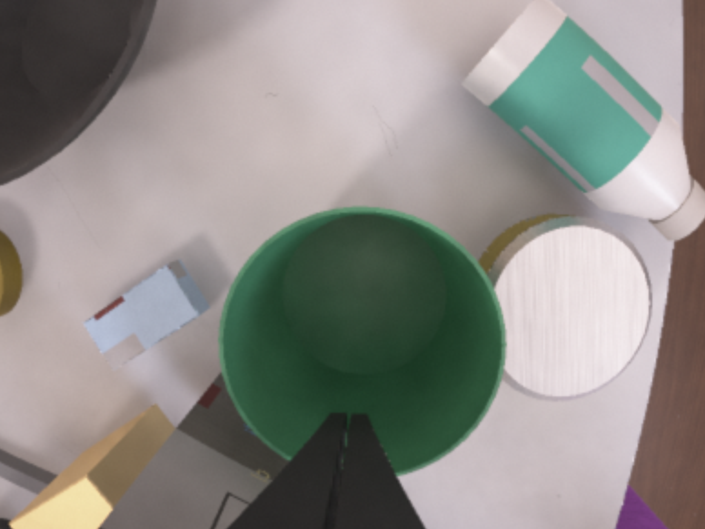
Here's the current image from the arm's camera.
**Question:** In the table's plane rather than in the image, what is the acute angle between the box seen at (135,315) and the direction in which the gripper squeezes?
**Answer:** 32°

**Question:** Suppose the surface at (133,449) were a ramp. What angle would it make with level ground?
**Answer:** 90°

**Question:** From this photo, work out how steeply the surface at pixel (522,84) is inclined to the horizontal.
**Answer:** 40°

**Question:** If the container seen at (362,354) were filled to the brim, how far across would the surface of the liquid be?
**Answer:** 8.6 cm

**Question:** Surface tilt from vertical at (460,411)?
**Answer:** 3°

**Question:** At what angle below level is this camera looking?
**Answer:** 82°

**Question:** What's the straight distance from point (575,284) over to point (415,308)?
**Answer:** 7.5 cm

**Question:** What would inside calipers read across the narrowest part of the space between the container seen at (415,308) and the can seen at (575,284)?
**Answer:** 0.7 cm

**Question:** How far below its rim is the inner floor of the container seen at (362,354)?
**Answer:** 8.9 cm

